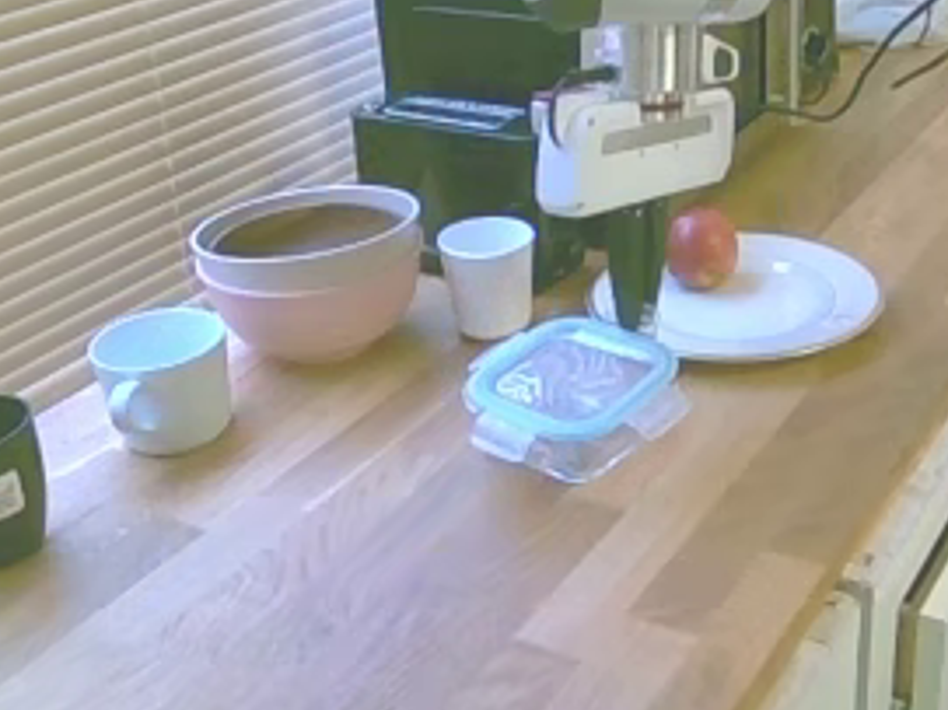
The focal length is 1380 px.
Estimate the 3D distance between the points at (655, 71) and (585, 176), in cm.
8.8
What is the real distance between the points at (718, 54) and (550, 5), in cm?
20.9
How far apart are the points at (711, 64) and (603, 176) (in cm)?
12.4
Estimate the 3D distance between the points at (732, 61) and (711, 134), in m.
0.057
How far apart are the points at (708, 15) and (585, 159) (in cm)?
12.7
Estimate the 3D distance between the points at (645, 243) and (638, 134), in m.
0.083
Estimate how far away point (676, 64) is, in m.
0.943
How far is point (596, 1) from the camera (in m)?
0.812
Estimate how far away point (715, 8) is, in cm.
85.8
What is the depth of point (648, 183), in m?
0.983
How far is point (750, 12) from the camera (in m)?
0.873
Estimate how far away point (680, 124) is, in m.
1.004
